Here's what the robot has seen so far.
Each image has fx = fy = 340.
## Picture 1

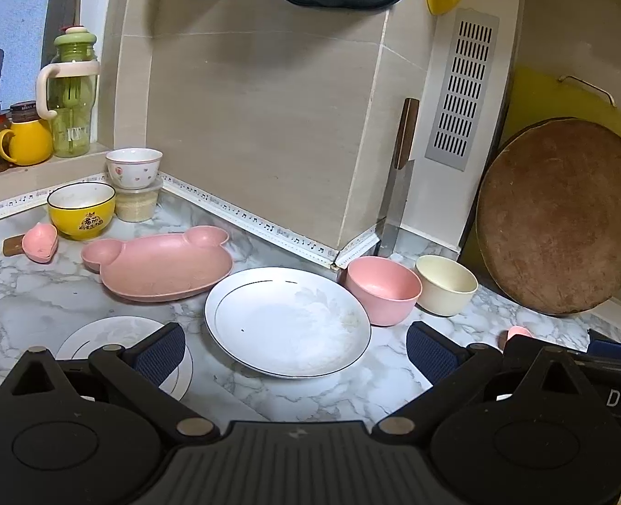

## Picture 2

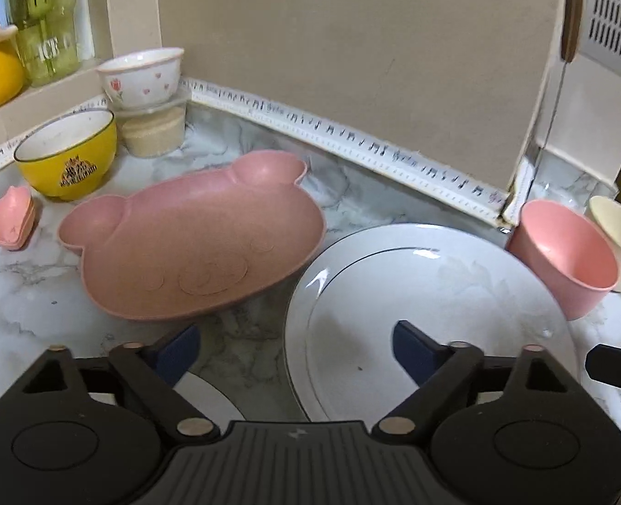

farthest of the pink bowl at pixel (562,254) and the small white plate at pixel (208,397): pink bowl
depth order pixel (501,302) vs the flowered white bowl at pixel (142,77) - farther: flowered white bowl at pixel (142,77)
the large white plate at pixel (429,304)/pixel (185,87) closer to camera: large white plate at pixel (429,304)
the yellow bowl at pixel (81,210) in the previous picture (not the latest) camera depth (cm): 45.5
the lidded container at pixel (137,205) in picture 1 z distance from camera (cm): 58.9
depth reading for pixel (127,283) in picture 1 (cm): 43.0
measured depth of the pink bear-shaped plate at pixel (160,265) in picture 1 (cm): 48.9
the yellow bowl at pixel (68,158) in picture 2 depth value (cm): 26.7
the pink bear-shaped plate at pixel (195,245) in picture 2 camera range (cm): 27.9
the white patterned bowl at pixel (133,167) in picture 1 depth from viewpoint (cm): 53.4
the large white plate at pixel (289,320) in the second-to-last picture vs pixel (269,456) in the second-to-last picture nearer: pixel (269,456) in the second-to-last picture
